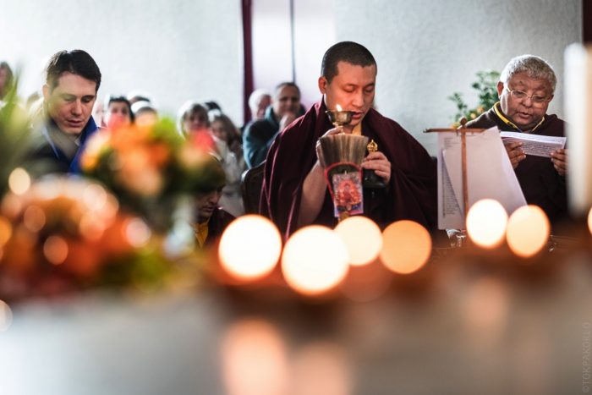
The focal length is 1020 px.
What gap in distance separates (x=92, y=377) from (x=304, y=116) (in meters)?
2.32

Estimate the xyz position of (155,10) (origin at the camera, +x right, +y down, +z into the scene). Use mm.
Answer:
(-1409, -1870, 10242)

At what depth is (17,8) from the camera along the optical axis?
10117mm

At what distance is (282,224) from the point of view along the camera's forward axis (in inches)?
119

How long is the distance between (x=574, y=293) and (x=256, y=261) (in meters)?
0.58

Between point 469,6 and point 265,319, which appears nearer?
point 265,319

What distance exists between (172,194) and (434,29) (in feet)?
20.0

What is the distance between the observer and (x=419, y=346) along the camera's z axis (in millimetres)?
1056

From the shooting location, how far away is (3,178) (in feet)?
4.31

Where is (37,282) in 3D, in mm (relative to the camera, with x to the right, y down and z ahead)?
(-319, 106, 1265)

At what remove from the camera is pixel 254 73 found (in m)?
10.2

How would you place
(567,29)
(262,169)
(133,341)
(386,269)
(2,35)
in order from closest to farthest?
(133,341)
(386,269)
(262,169)
(567,29)
(2,35)

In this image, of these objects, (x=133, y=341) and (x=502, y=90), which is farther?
(x=502, y=90)

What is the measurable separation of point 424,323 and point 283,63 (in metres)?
8.90

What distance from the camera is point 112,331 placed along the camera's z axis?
3.68 ft

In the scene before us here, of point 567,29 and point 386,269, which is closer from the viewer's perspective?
point 386,269

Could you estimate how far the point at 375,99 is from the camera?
7.72 metres

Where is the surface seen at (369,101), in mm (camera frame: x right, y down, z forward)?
(217, -283, 3033)

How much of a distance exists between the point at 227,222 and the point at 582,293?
6.88ft

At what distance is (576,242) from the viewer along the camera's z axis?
7.27 ft

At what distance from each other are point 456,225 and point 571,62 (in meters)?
1.19

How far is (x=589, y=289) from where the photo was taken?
1393 millimetres

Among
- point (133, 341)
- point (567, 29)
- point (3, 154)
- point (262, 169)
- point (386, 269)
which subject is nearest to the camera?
point (133, 341)
